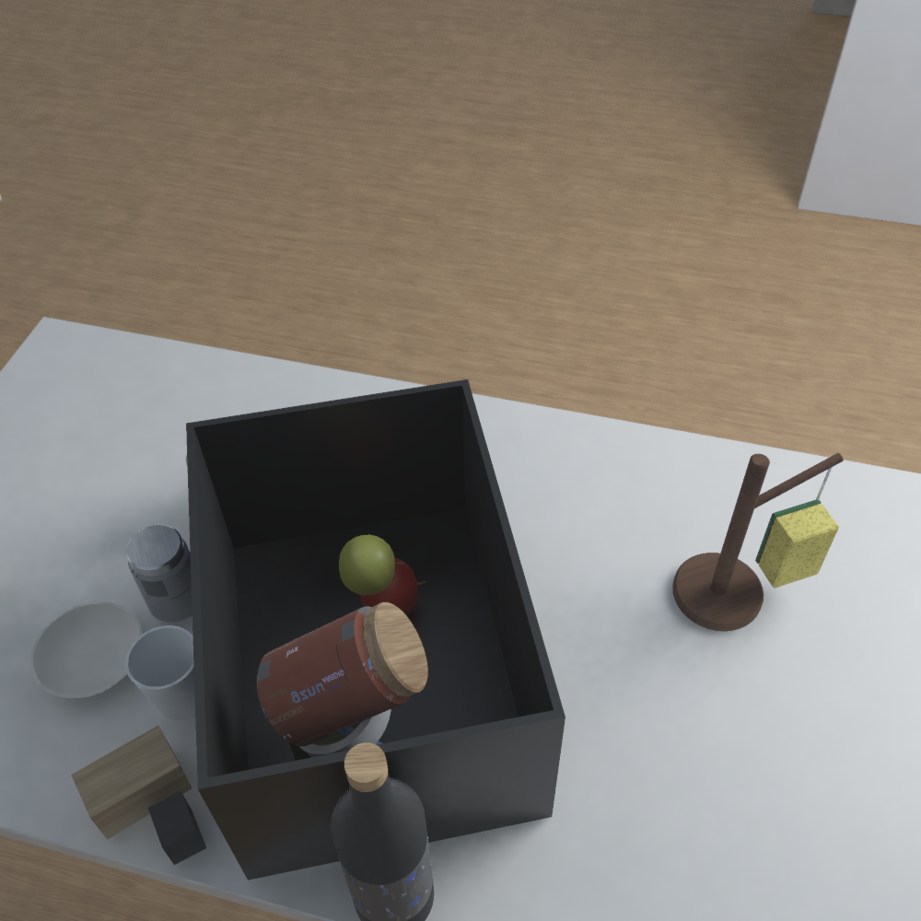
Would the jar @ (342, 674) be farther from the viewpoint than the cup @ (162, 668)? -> No.
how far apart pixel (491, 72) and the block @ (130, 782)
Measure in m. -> The 3D distance between pixel (491, 72) and the block @ (130, 782) comes to 3.012 m.
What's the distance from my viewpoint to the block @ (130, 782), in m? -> The depth of the block @ (130, 782) is 0.970 m.
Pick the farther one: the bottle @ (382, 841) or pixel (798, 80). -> Seen from the camera, of the bottle @ (382, 841) and pixel (798, 80) the further one is pixel (798, 80).
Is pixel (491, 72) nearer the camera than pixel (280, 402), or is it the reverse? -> From the camera's viewpoint, the closer of pixel (491, 72) and pixel (280, 402) is pixel (280, 402).
